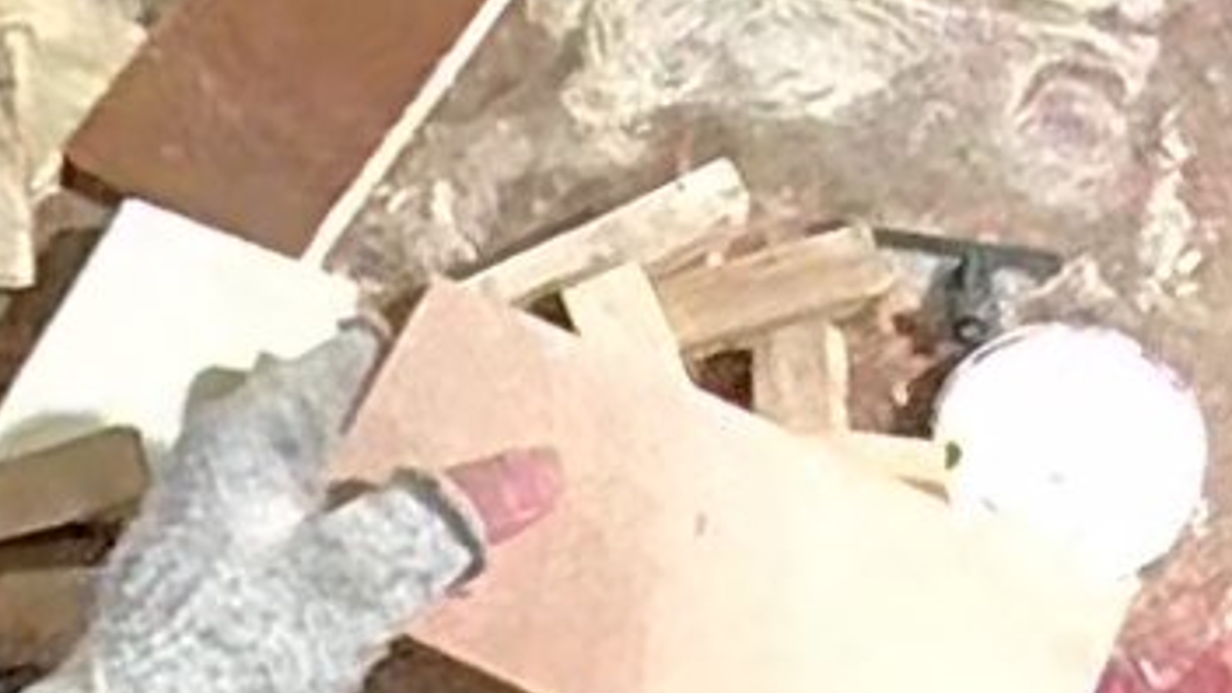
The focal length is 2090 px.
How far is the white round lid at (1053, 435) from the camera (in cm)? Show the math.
Edge pixels: (934, 444), (1209, 444)
Real span ≈ 8.7 cm
Apparent span = 1209 - 934 = 275 px
Distance = focal length × real span / apparent span = 2090 × 8.7 / 275 = 66.1 cm
